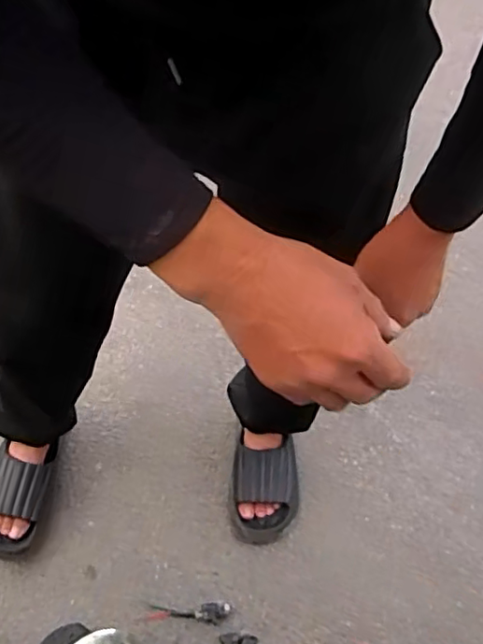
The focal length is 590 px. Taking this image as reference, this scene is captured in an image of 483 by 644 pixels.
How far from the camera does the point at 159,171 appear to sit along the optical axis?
31.9 centimetres

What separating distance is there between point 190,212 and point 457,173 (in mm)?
242

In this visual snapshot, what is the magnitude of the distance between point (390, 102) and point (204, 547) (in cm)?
77.6

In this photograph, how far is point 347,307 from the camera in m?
0.368

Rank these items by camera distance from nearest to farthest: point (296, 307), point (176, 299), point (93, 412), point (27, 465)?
point (296, 307) → point (27, 465) → point (93, 412) → point (176, 299)

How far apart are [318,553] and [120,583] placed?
1.124 feet

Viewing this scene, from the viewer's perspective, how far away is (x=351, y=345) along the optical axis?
0.362 m

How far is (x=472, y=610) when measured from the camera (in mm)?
1005

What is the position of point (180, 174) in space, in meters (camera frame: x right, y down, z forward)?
(-0.032, -0.078, 0.316)

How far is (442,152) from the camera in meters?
0.466

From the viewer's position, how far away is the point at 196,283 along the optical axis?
1.124 ft

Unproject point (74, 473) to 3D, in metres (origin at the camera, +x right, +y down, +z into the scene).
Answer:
(-0.306, 0.278, 1.060)

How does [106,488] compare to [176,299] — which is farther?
[176,299]

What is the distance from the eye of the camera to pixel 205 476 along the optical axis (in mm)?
1094

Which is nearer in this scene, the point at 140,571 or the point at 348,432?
the point at 140,571

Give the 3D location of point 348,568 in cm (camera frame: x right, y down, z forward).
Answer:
(18.6, 42.8, 102.0)

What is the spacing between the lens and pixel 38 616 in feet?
3.001

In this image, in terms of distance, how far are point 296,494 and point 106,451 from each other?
0.358 m

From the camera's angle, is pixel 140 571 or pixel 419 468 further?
pixel 419 468

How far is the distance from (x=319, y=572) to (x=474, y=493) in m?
0.330

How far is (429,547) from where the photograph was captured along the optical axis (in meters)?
1.051

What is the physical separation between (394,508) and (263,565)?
269 mm

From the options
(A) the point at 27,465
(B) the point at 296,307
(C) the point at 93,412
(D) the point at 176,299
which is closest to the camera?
(B) the point at 296,307
